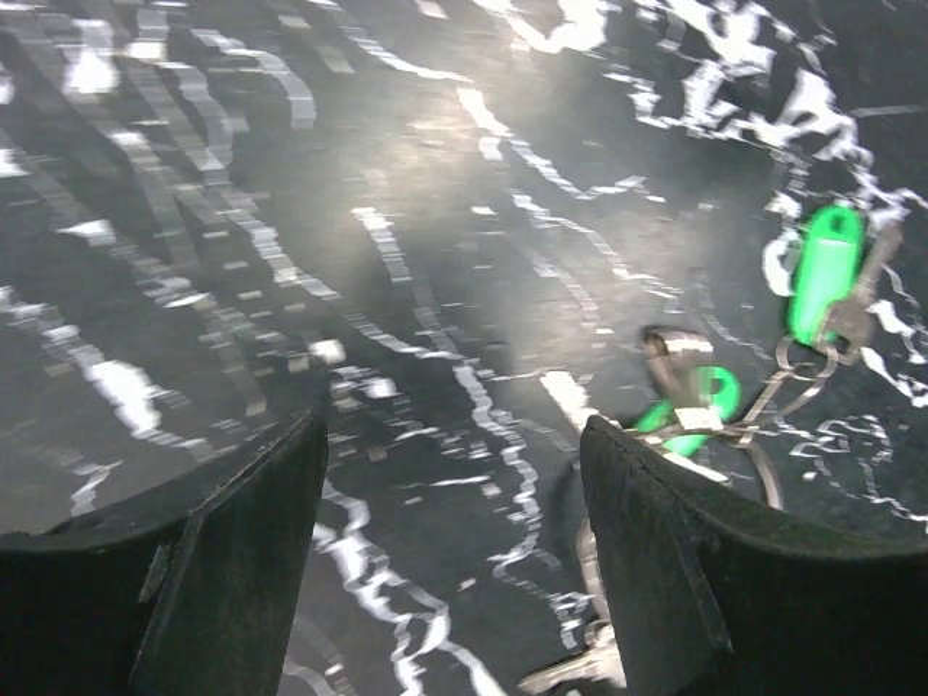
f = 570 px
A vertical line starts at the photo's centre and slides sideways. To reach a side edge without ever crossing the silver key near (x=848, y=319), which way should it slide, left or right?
left
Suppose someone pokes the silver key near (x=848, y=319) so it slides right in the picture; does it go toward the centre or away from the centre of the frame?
away from the centre
